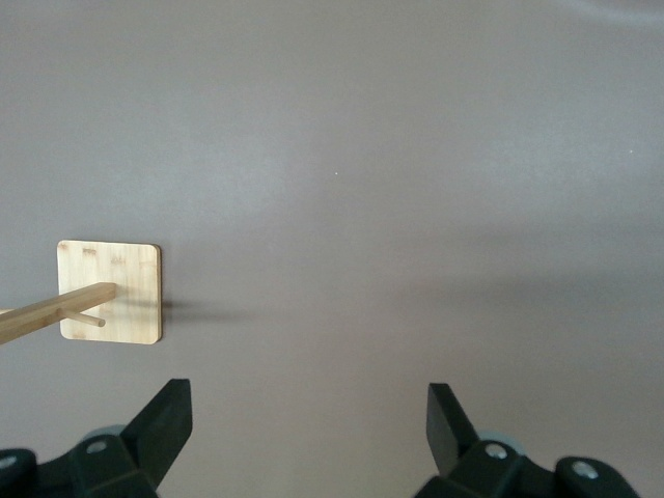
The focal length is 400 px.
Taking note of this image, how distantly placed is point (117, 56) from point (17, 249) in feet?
1.129

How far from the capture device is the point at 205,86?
597 millimetres

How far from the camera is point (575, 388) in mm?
634

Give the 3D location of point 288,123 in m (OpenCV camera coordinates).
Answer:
(-0.069, -0.194, 0.600)

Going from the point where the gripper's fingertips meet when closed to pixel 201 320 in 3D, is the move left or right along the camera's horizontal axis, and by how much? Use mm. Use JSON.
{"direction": "left", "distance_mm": 203}

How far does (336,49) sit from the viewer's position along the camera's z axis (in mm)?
585

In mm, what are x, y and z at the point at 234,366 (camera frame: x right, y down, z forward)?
(-162, 183, 649)

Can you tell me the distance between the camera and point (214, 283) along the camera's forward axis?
2.079 ft

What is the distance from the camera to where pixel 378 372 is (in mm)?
642

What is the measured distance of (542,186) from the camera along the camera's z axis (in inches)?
23.57

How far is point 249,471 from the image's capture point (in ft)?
2.202

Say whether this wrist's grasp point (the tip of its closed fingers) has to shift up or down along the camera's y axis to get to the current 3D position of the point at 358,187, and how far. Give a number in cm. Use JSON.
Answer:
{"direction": "up", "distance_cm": 16.2}

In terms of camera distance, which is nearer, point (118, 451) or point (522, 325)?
point (118, 451)

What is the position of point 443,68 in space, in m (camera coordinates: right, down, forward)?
(0.158, -0.269, 0.583)

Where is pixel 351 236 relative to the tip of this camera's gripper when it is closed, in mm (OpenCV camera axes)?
(35, -89, 453)

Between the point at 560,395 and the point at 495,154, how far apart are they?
396 millimetres

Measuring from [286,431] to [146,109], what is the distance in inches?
21.77

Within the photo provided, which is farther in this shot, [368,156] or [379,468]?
[379,468]

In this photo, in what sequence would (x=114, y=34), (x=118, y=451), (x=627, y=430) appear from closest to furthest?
(x=118, y=451) → (x=114, y=34) → (x=627, y=430)

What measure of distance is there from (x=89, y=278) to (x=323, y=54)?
499mm

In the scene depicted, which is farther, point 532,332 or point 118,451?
point 532,332

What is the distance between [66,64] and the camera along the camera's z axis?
0.601m

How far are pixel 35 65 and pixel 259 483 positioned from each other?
0.750 m

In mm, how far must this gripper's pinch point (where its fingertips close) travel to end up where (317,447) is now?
560

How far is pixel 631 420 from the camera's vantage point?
25.08 inches

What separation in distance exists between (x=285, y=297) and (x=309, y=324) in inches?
2.24

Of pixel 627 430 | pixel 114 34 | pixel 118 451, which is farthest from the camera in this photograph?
pixel 627 430
